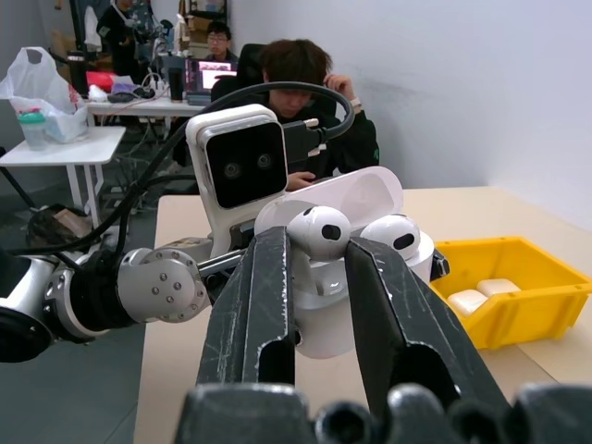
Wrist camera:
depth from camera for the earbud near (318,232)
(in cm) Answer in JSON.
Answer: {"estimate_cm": 9.5}
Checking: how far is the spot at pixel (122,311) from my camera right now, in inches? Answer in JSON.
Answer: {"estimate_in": 10.5}
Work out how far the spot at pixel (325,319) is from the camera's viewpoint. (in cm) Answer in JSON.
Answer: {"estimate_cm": 11.8}
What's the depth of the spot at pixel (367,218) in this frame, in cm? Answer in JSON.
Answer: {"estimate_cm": 12.1}
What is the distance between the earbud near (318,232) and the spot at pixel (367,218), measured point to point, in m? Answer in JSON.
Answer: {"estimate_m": 0.031}
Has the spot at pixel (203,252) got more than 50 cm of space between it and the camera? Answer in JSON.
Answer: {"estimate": false}
